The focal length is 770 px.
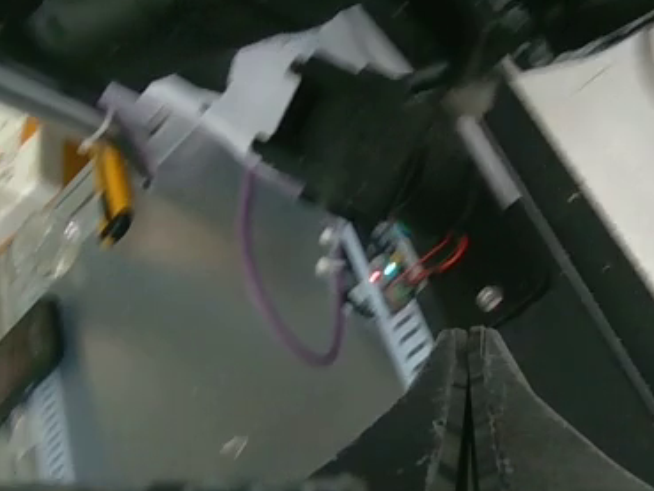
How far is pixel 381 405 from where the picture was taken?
1.633 feet

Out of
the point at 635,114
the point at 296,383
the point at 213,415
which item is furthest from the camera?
the point at 213,415

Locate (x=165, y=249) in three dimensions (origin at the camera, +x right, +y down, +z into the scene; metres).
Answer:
(-0.136, 0.003, 0.708)

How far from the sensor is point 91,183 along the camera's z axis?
809 mm

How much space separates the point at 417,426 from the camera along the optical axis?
0.309 feet

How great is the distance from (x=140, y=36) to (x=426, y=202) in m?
0.313

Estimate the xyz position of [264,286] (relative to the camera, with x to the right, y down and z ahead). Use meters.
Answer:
(-0.045, 0.032, 0.608)

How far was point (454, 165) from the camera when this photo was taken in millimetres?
497

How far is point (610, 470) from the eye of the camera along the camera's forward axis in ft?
0.253

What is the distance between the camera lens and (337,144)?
40.7 cm

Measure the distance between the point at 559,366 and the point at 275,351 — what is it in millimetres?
231

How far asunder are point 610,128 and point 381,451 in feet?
1.308

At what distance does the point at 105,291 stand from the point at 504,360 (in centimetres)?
67.0

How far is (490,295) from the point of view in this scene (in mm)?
459

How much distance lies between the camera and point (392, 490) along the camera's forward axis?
0.075m

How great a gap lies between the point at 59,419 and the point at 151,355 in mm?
127

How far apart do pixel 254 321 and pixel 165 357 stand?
0.102 meters

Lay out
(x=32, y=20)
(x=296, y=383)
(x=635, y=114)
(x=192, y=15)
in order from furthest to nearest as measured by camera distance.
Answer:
(x=296, y=383), (x=635, y=114), (x=32, y=20), (x=192, y=15)

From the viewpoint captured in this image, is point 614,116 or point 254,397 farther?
point 254,397

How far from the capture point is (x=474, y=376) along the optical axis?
112 millimetres

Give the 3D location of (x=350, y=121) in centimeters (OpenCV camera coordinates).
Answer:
(1.3, -6.5, 40.8)

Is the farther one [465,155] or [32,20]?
[465,155]

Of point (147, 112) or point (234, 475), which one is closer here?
point (234, 475)
